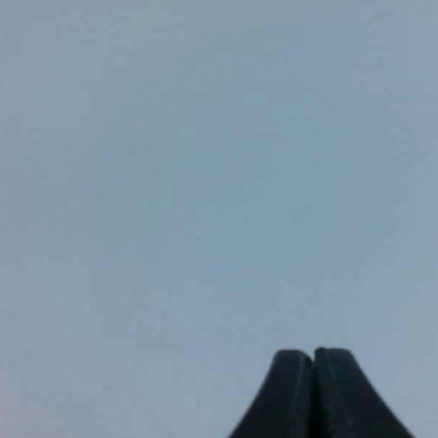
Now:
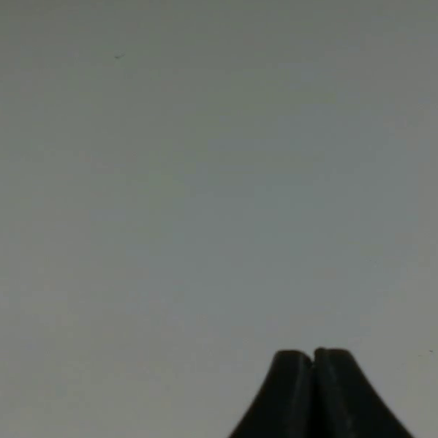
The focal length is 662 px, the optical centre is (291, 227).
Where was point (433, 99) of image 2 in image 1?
out of view
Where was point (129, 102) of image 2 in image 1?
out of view
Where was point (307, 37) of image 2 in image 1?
out of view
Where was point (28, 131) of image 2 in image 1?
out of view
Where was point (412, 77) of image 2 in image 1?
out of view
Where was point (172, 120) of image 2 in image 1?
out of view
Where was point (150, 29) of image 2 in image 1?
out of view
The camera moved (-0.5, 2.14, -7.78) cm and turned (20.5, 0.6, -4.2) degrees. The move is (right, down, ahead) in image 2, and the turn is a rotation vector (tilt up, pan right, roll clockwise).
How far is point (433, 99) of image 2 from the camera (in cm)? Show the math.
Match in image 1: out of view, so can't triangulate
Depth by eye ~ 34.9 cm
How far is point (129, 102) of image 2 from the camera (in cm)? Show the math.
Match in image 1: out of view, so can't triangulate
Depth by eye ~ 35.7 cm
